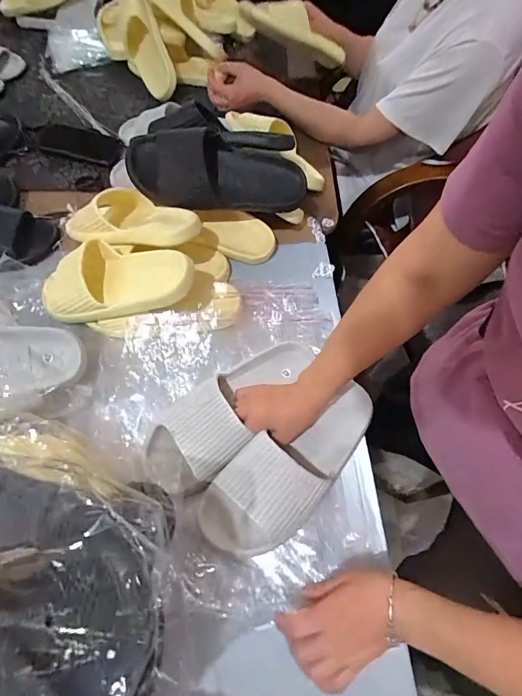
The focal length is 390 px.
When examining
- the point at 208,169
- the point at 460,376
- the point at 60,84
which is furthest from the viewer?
the point at 60,84

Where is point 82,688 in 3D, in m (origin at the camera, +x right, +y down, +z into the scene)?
(-0.114, 0.218, 0.259)

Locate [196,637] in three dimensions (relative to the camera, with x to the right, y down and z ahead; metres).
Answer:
(-0.070, 0.313, 0.436)

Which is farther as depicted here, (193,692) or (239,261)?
(239,261)

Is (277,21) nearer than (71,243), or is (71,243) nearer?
(71,243)

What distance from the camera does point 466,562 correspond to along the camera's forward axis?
68.8 centimetres

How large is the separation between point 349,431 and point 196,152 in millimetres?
480

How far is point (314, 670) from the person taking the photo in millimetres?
373

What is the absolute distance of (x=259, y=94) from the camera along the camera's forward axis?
0.822 m

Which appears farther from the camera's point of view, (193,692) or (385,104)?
(385,104)

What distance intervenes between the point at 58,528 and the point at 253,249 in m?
0.508

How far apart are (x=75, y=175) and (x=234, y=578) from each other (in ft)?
2.618

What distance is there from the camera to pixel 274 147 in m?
0.673

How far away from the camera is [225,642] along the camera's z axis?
44.1cm

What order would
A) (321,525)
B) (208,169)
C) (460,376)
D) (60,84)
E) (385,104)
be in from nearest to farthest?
(460,376) → (321,525) → (208,169) → (385,104) → (60,84)

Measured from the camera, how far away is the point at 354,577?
0.405 metres

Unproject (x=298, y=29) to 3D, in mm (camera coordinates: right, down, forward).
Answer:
(89, -773, 932)

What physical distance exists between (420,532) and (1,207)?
1.258 meters

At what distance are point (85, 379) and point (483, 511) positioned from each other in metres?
0.503

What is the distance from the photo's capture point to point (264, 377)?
56.9 cm

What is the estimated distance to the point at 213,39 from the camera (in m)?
1.010

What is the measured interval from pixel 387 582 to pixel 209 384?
0.291 meters

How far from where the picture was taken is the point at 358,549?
1.580ft
